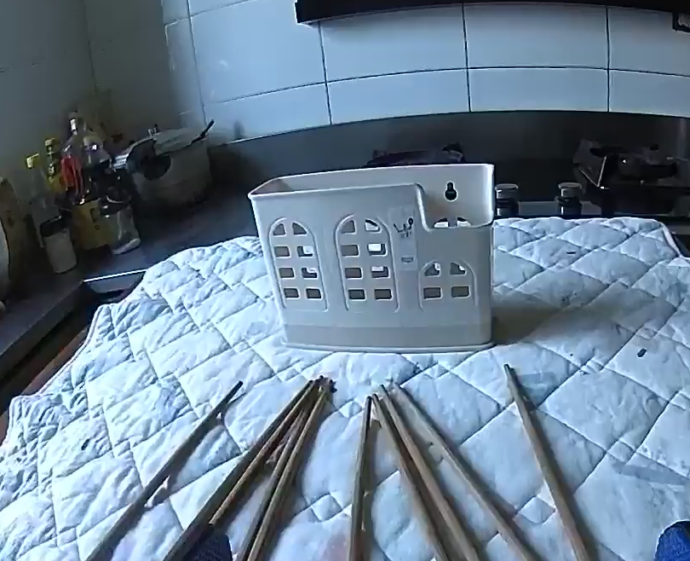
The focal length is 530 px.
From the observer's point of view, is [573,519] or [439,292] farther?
[439,292]

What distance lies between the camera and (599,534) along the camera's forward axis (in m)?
0.230

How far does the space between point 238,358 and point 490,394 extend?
0.755 ft

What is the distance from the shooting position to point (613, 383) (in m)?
0.345

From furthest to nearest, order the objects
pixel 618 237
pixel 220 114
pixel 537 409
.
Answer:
pixel 220 114, pixel 618 237, pixel 537 409

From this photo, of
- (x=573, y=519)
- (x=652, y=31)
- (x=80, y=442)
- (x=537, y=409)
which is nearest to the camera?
(x=573, y=519)

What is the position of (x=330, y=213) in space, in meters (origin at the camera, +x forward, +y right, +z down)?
(0.403, -0.012, -0.051)

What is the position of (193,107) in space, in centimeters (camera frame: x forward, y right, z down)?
(128.0, -40.0, -45.5)

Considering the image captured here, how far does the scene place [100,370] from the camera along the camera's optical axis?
51.1cm

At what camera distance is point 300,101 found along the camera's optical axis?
123.1cm

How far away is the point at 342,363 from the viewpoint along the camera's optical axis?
42.9cm

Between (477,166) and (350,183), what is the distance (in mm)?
108

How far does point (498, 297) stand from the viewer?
496 mm

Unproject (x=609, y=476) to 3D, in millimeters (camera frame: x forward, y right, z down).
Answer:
(266, 155, 113)

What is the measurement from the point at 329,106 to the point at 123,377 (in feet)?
2.985

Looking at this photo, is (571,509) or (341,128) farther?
(341,128)

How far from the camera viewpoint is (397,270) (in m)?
0.406

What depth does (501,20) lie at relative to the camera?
1054 mm

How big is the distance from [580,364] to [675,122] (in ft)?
3.210

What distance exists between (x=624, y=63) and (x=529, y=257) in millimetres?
784

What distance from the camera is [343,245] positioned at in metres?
0.411

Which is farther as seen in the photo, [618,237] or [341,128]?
[341,128]

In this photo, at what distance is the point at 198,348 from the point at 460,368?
0.850ft
